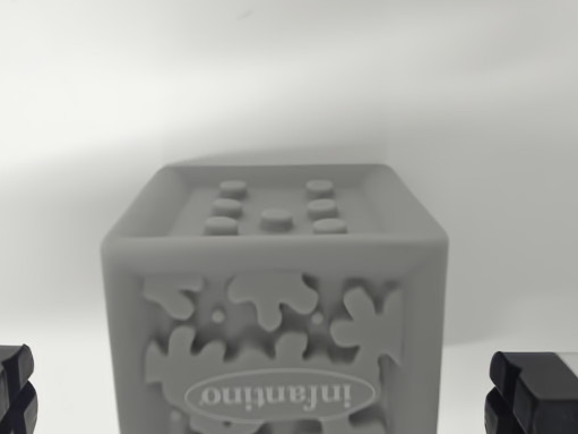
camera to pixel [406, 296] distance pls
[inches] 3.7 inches
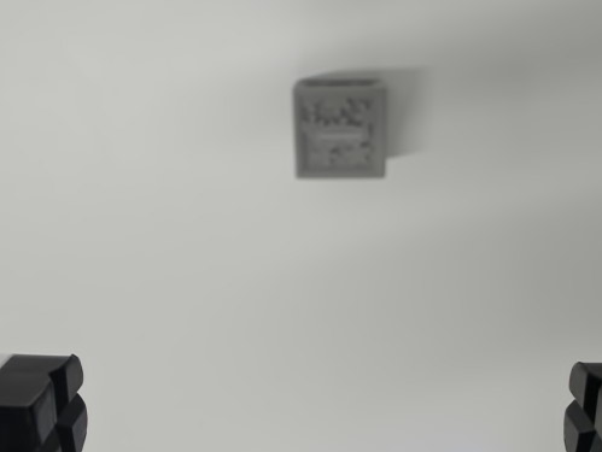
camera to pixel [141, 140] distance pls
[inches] 16.6 inches
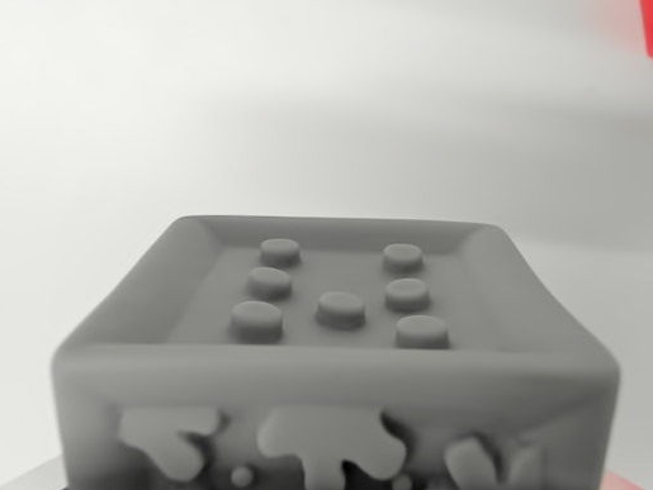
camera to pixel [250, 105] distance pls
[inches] 10.9 inches
